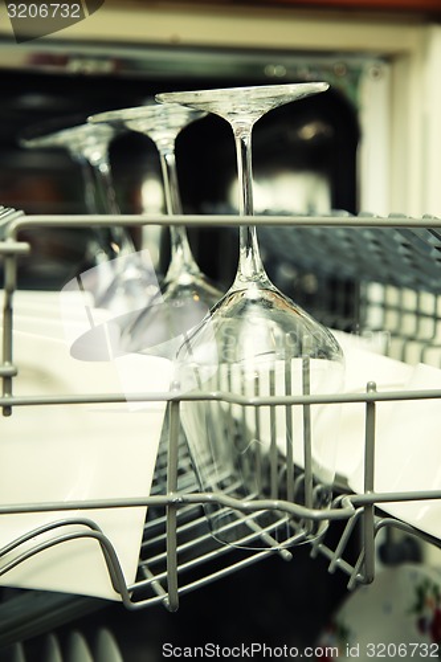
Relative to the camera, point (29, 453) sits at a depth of 56.1 cm.
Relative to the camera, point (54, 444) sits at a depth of 56.3 cm.
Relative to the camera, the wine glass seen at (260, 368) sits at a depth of 56.4 cm.
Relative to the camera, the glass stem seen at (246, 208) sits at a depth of 56.6 cm.
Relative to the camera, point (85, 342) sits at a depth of 58.1 cm.
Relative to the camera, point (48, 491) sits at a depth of 56.5 cm.
